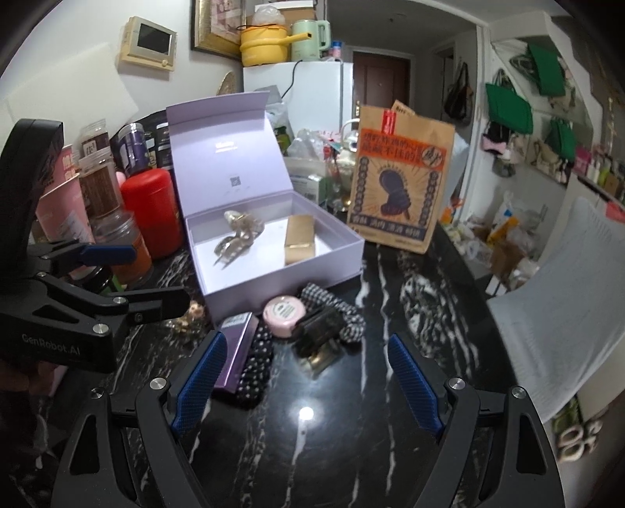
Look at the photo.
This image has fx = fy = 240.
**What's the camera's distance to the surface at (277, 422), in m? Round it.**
approx. 0.19 m

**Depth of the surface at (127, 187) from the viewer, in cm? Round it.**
approx. 30 cm

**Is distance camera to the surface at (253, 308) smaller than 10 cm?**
no

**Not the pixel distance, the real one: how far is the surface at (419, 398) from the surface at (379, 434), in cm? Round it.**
approx. 15 cm

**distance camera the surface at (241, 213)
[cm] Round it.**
approx. 40 cm

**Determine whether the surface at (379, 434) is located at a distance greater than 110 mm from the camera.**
yes

